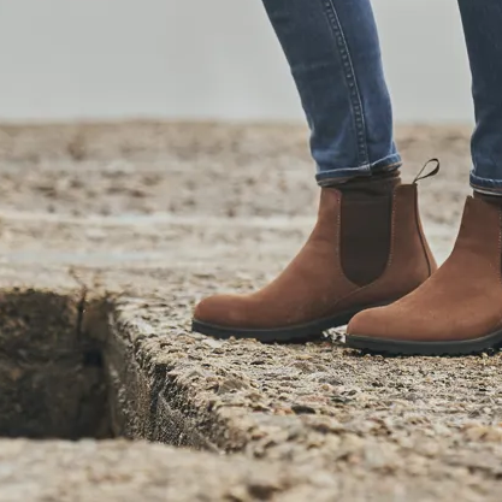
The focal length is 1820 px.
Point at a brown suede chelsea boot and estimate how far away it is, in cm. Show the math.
Position in the image: (332, 266)
Edge pixels: (214, 336), (438, 167)
Span in pixels = √((438 - 214)² + (336 - 167)²) = 281 px
Actual span ≈ 33.3 cm
Distance from the camera = focal length · actual span / span in pixels = 1820 · 33.3 / 281 = 215.7 cm
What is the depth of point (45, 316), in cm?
245.4
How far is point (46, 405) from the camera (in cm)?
249.8
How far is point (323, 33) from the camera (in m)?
2.100
